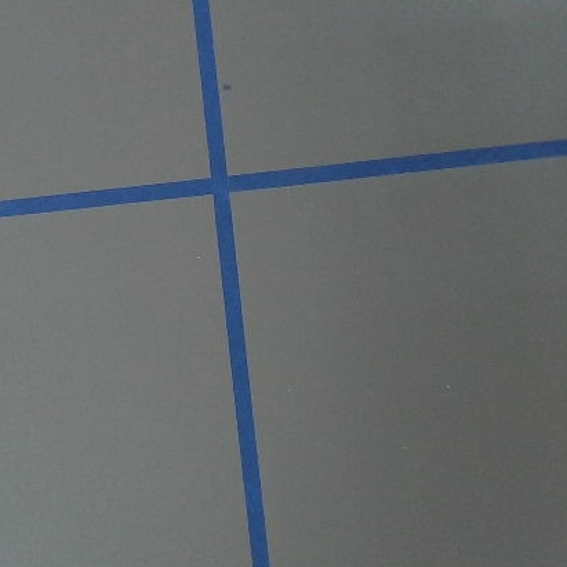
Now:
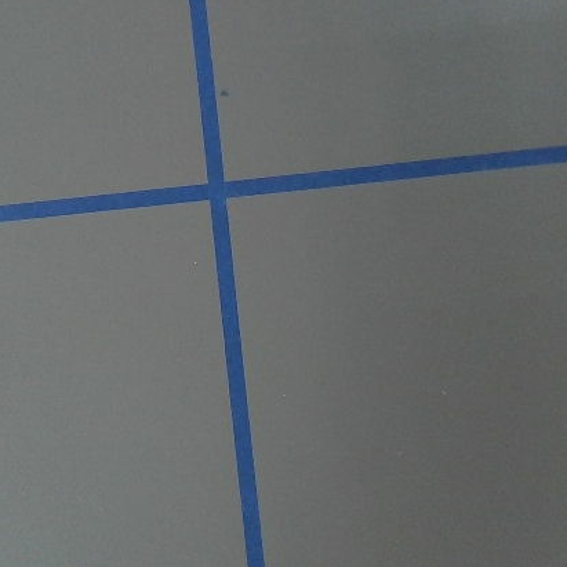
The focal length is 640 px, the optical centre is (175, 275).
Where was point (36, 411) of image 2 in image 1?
[39, 407]
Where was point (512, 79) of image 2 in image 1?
[515, 72]
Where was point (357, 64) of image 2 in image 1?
[360, 57]
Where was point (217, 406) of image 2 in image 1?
[221, 401]
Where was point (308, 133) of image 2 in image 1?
[311, 127]
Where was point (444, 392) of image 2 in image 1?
[449, 386]
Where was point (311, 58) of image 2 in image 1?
[313, 52]
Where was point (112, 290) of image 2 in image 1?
[115, 285]
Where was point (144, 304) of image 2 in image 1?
[147, 299]
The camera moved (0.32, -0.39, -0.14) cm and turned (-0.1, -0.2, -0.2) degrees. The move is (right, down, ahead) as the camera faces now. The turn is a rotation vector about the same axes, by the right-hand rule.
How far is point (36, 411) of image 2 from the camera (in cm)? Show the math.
Match in image 1: (39, 407)
Lens distortion: small
Corrected for the turn = (39, 407) rotated by (0.1, 0.2, 0.2) degrees = (41, 405)
Disparity in y = 405 - 411 = -6 px, too small to triangulate
Estimated depth ≈ 39.7 cm
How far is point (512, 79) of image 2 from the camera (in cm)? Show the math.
Match in image 1: (515, 72)
Lens distortion: small
Corrected for the turn = (515, 72) rotated by (0.1, 0.2, 0.2) degrees = (519, 72)
Disparity in x = 519 - 512 = 7 px, too small to triangulate
Estimated depth ≈ 39.4 cm
